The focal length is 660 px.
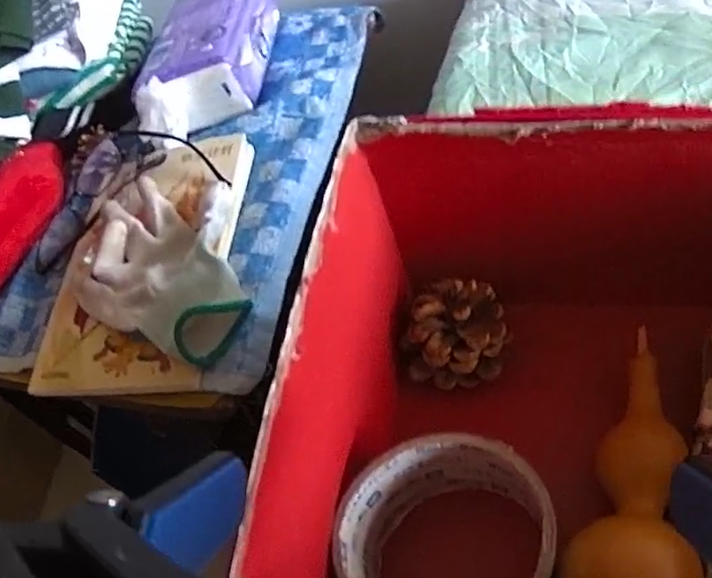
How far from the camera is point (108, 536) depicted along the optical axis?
85mm

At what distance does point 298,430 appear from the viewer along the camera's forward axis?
211 mm

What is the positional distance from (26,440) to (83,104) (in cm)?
90.7

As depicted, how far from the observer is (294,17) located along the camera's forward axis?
62.7cm

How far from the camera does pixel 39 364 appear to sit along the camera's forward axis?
433mm

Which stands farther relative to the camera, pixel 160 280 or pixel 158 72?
pixel 158 72

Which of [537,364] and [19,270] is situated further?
[19,270]

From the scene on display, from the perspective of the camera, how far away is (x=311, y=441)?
0.222 metres

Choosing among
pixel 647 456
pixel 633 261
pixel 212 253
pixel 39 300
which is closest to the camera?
pixel 647 456

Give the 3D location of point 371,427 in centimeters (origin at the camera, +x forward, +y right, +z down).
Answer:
(28.7, 0.6, 6.1)

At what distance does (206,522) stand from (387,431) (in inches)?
7.75

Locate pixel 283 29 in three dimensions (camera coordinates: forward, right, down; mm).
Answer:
(614, -78, -255)

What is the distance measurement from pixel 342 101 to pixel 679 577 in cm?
43.4

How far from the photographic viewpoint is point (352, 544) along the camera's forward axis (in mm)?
246

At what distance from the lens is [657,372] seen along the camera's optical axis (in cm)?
29.6

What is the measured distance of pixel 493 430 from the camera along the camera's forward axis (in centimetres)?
30.5

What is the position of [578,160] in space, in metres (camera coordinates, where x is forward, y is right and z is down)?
(0.252, 0.089, -0.053)

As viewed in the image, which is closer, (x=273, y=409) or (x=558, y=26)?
(x=273, y=409)

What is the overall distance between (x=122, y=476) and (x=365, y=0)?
67.0cm

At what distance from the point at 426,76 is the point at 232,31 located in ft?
0.995

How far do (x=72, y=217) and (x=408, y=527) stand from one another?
0.374 meters

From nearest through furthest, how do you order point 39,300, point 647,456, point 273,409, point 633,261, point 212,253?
point 273,409 < point 647,456 < point 633,261 < point 212,253 < point 39,300

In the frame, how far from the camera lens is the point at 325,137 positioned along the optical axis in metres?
0.501
